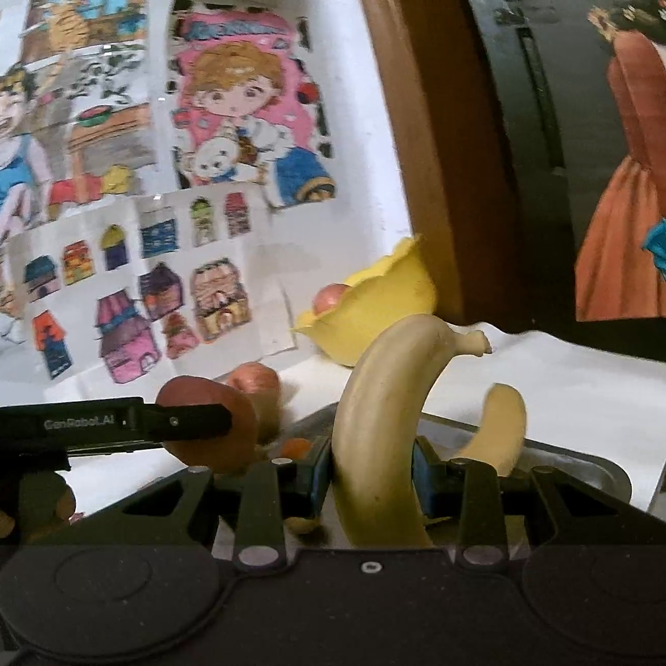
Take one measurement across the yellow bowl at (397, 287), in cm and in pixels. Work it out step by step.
Real span ≈ 16.6 cm
Edge pixels: (318, 345), (426, 270)
Span in pixels = √((426 - 318)² + (345 - 270)²) = 131 px
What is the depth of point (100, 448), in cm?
13.5
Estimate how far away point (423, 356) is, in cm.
13.2
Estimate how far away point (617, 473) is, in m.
0.204
